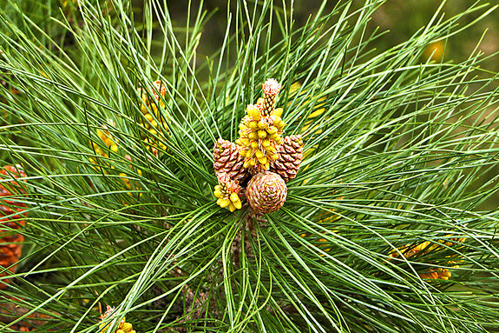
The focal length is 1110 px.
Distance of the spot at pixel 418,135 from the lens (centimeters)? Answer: 66.3 cm.
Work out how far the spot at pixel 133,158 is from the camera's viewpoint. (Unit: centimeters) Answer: 61.7 cm or so.
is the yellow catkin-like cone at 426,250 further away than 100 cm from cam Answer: No.
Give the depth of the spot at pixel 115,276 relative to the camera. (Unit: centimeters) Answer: 64.7 cm from the camera.
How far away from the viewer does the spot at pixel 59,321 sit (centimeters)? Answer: 64.7 cm.
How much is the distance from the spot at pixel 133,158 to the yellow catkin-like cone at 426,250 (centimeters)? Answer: I get 18.4 cm.
